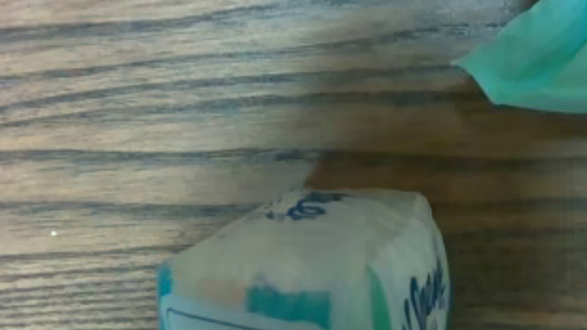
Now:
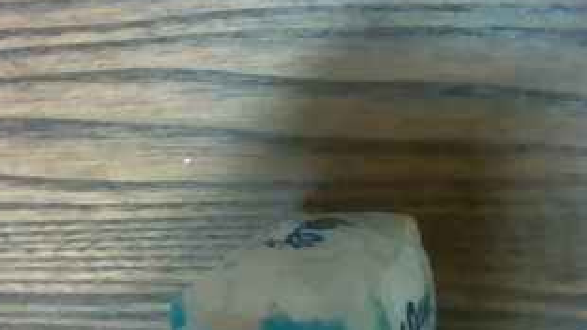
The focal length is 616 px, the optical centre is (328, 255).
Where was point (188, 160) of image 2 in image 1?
[53, 233]
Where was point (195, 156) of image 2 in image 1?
[60, 229]
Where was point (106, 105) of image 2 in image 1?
out of view
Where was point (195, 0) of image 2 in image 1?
[41, 86]
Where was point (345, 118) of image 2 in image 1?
[189, 187]
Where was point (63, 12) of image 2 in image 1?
out of view
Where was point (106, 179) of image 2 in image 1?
out of view
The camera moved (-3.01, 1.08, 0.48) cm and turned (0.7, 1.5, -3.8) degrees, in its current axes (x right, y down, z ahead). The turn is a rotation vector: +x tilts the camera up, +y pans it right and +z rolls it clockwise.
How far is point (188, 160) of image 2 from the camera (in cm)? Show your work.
In image 1: (53, 233)
Lens distortion: small
Corrected for the turn = (53, 233) rotated by (-0.7, -1.5, 3.8) degrees = (35, 221)
Shift in x = 35 - 188 = -153 px
Pixels from centre = 35 - 328 = -293 px
Depth = (focal length × move right - pixels from centre × move ahead) / shift = (616 × (-3.01) - (-293) × 0.48) / (-153) = (-1854.16 - (-140.64)) / (-153) = -1713.52 / (-153) = 11.2 cm
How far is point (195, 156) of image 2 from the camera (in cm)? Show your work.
In image 1: (60, 229)
Lens distortion: small
Corrected for the turn = (60, 229) rotated by (-0.7, -1.5, 3.8) degrees = (43, 218)
Shift in x = 43 - 195 = -152 px
Pixels from centre = 43 - 328 = -285 px
Depth = (focal length × move right - pixels from centre × move ahead) / shift = (616 × (-3.01) - (-285) × 0.48) / (-152) = (-1854.16 - (-136.8)) / (-152) = -1717.36 / (-152) = 11.3 cm
